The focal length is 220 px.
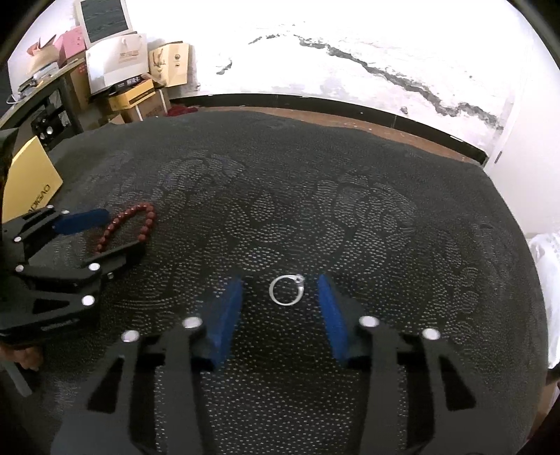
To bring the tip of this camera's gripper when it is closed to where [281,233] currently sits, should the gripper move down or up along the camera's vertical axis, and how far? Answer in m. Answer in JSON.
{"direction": "up", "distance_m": 0.033}

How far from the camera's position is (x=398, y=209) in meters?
0.162

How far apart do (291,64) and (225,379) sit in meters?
1.449

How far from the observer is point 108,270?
0.104m

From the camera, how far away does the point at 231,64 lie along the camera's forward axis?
109.5 centimetres

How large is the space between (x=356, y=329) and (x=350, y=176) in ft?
0.479

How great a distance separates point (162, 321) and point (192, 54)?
169.1 centimetres

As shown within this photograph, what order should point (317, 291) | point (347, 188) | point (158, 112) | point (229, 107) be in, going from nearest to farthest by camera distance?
point (317, 291)
point (347, 188)
point (158, 112)
point (229, 107)

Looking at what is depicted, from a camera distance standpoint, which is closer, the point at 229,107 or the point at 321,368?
the point at 321,368

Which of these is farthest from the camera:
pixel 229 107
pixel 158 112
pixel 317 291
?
pixel 229 107

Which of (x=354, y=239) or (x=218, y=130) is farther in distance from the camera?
(x=218, y=130)

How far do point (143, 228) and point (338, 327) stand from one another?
158 mm

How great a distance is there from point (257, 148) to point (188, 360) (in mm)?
204

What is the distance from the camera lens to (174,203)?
170 millimetres

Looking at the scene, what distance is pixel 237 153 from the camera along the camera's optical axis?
209 millimetres

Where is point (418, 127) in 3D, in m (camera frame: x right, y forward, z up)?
(0.896, 1.085, 0.666)

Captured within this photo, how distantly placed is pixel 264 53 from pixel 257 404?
4.934ft

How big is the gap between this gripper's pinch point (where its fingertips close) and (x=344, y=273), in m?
0.040

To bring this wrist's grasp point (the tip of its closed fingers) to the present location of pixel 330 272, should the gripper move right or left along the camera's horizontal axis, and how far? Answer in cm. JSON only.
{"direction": "right", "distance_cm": 2.9}

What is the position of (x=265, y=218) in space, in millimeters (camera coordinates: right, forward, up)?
(-12, 157, 8)

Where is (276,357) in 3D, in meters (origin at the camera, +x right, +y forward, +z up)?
(-0.003, 0.102, -0.070)

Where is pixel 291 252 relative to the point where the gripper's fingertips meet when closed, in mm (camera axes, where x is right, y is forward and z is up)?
(5, 11, 21)

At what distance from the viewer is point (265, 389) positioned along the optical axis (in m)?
0.090

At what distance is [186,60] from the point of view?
102.4cm

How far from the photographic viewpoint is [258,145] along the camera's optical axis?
0.218 m

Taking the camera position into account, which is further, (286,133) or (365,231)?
(286,133)

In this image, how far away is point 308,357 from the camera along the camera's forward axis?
0.330ft
